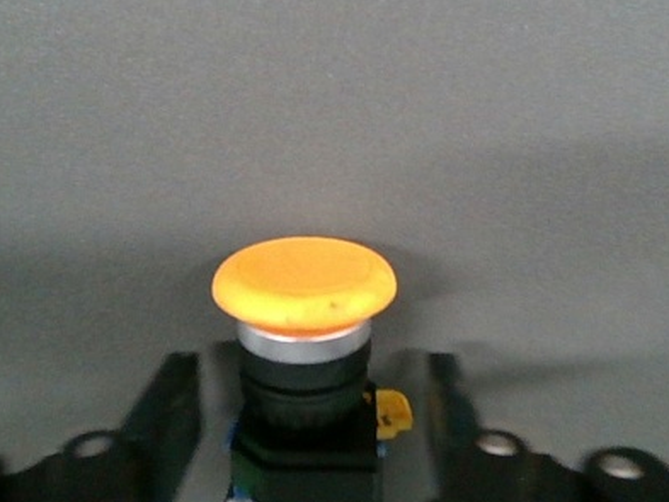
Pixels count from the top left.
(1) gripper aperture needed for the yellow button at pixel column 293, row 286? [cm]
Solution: About 3.9 centimetres.
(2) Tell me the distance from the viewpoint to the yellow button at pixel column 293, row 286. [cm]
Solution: About 14.0 centimetres.
